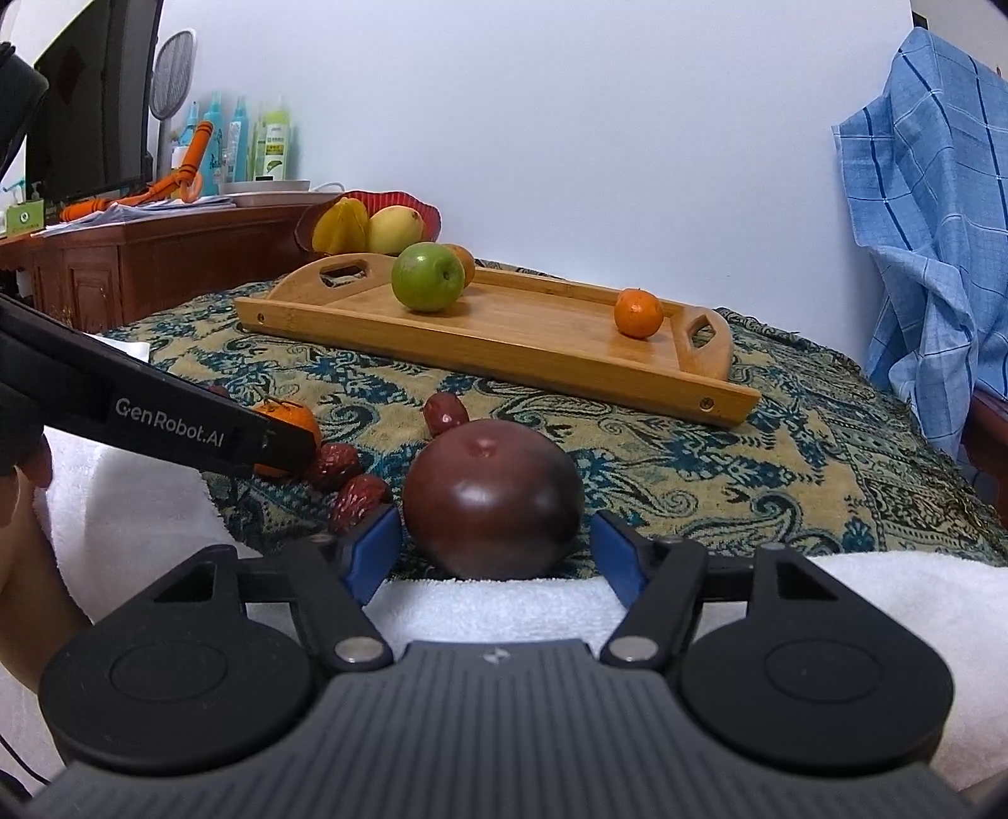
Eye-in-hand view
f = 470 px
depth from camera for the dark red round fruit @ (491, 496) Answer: 14.2cm
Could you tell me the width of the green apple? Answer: 6.0cm
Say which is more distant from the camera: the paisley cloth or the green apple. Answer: the green apple
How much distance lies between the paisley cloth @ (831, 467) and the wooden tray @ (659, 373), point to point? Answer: 12.5cm
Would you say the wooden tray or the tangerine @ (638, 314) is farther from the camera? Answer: the tangerine
